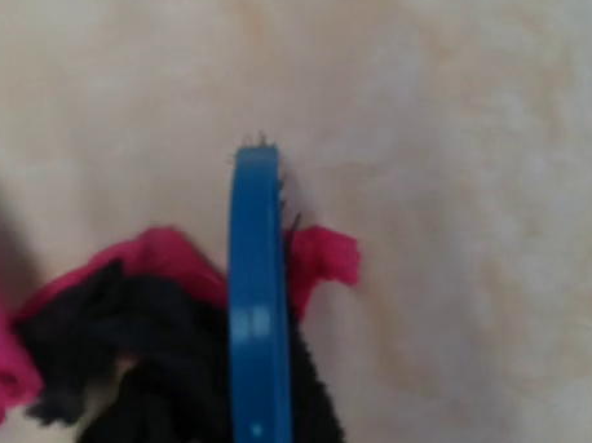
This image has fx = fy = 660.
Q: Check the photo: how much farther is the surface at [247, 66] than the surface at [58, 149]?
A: Close to 3cm.
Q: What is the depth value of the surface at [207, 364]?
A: The surface at [207, 364] sits about 15cm away.
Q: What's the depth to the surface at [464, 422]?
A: Somewhere near 22cm.
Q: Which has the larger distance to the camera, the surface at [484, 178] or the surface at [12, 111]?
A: The surface at [484, 178] is farther.
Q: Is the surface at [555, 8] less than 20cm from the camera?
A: no
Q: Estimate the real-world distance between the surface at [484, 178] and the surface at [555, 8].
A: Estimated: 9cm.
